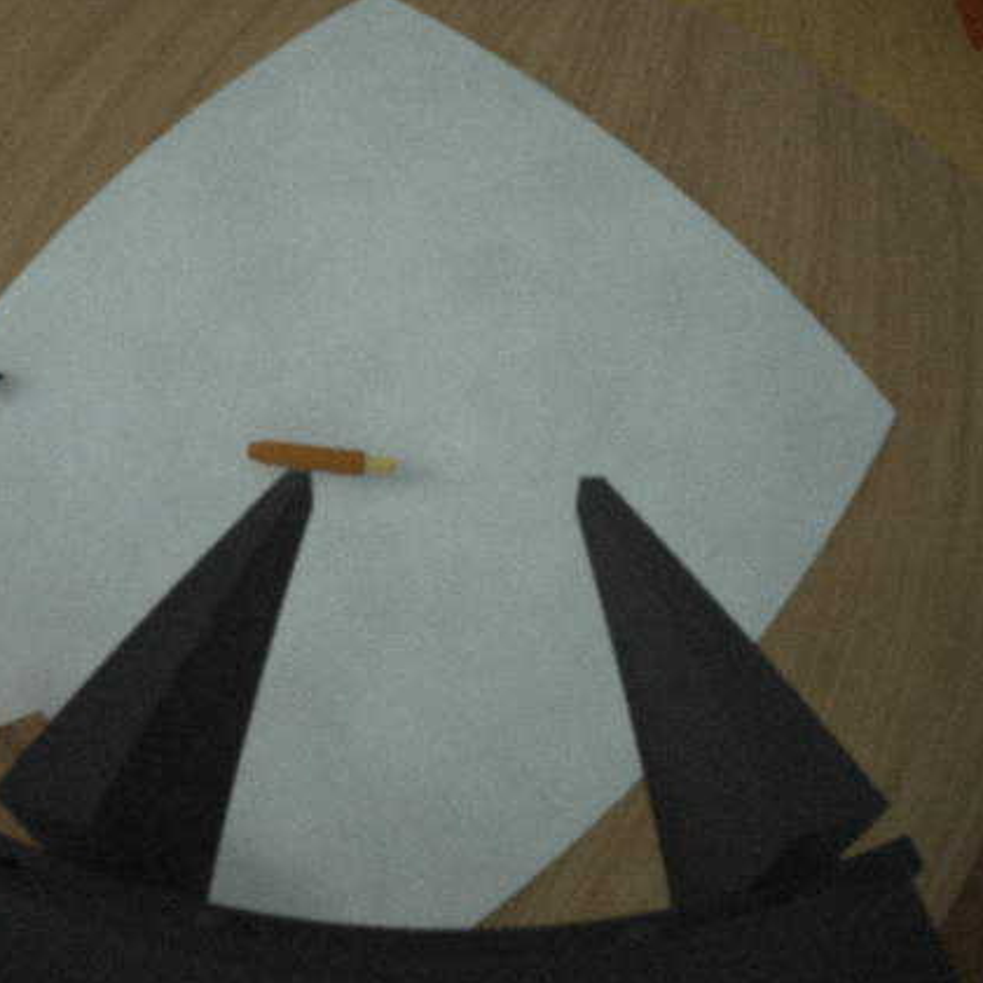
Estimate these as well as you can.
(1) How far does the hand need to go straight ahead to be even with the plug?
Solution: 51 millimeters
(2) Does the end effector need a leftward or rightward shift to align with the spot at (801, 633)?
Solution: right
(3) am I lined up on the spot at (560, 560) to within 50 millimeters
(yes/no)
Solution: no
